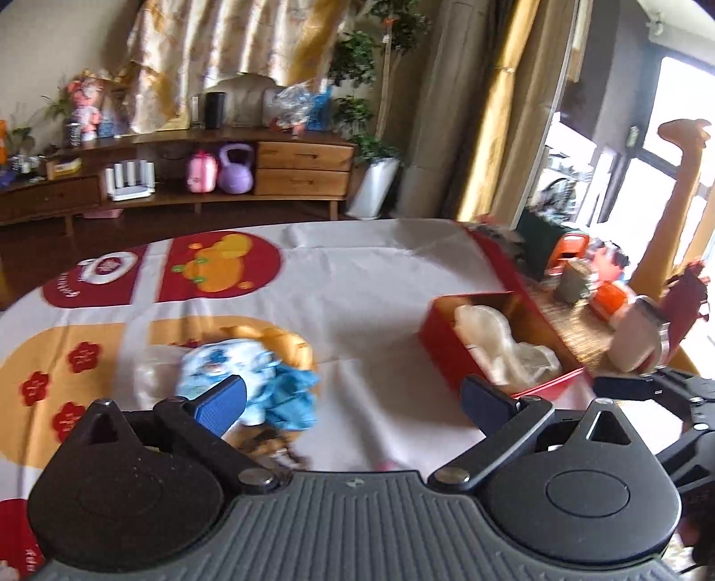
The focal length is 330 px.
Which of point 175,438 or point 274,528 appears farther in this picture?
point 175,438

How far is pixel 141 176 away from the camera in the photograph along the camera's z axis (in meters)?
1.45

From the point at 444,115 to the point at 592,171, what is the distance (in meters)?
1.40

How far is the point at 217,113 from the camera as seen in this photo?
1501 mm

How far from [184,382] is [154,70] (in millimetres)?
1695

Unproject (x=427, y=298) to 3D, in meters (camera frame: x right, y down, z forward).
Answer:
(0.126, 0.001, 0.562)

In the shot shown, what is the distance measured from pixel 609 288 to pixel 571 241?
0.15 meters

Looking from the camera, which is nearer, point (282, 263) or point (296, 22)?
point (282, 263)

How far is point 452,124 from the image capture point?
5.394 ft

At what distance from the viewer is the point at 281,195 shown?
66.14 inches

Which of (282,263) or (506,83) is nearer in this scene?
(282,263)

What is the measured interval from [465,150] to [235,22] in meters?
1.45

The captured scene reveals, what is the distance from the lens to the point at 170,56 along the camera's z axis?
3.841ft

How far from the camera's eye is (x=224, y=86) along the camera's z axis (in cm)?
148.0

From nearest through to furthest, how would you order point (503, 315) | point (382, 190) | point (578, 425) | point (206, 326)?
point (578, 425), point (206, 326), point (503, 315), point (382, 190)

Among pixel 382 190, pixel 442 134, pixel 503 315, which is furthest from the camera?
pixel 382 190

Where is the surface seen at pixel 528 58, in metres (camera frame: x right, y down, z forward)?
(0.960, -1.313, 1.292)

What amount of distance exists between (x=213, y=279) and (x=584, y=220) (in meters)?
2.96

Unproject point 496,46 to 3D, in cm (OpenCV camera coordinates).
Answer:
(76.6, -135.1, 129.6)

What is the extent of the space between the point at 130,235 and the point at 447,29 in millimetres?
2015

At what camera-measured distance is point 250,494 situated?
0.05 meters

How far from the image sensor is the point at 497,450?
64mm

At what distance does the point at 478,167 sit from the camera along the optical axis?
5.393ft
